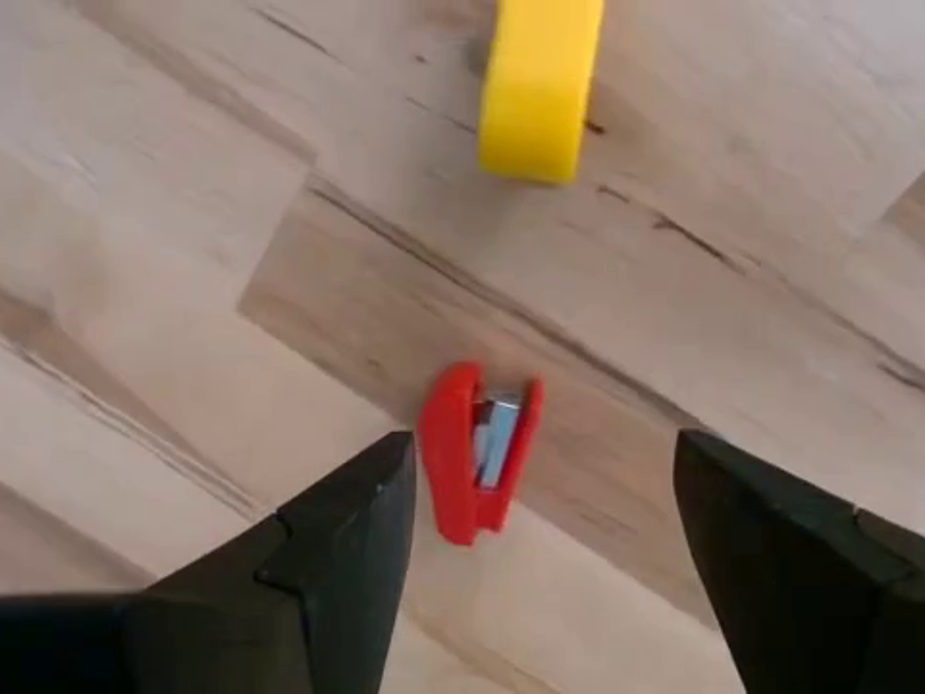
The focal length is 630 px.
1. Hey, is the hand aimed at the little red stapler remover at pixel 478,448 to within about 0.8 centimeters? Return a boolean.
False
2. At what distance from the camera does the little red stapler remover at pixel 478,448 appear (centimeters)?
14 centimeters
